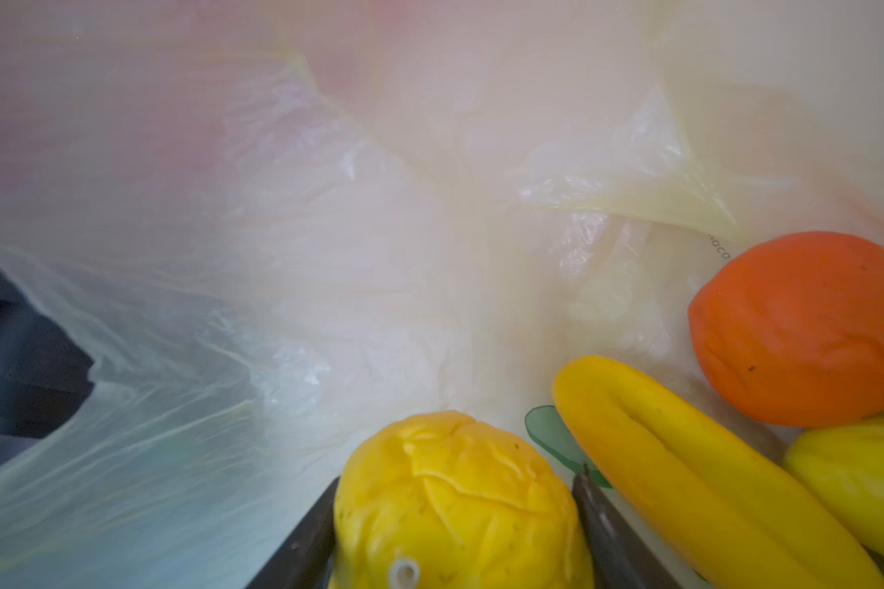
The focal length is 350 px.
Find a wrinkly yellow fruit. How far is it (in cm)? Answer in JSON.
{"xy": [462, 540], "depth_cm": 7.3}
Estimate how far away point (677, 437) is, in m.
0.139
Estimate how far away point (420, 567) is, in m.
0.071
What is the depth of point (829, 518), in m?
0.122
